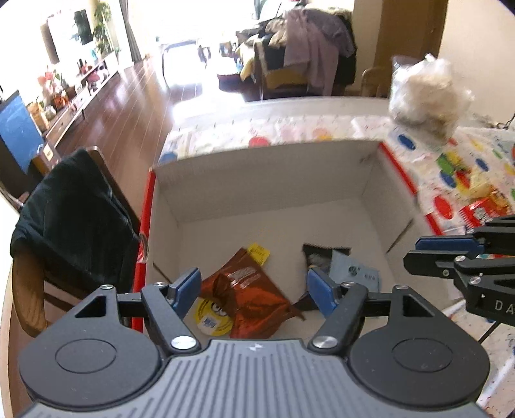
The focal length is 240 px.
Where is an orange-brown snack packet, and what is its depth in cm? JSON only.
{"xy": [254, 305], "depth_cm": 20.1}
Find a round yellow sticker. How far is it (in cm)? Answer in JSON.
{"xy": [212, 318], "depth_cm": 24.0}
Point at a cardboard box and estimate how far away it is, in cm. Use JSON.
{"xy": [267, 173], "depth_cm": 28.3}
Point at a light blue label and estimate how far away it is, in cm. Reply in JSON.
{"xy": [341, 267], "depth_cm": 24.0}
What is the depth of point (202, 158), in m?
0.26
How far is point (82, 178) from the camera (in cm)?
43.4
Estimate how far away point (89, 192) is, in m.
0.45
